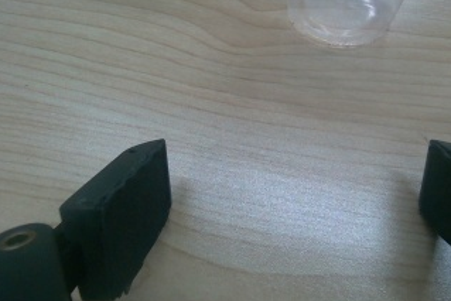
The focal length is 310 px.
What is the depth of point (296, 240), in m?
0.096
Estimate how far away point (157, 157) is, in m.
0.081
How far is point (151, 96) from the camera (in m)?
0.123
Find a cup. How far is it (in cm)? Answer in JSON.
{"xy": [344, 4], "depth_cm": 13.9}
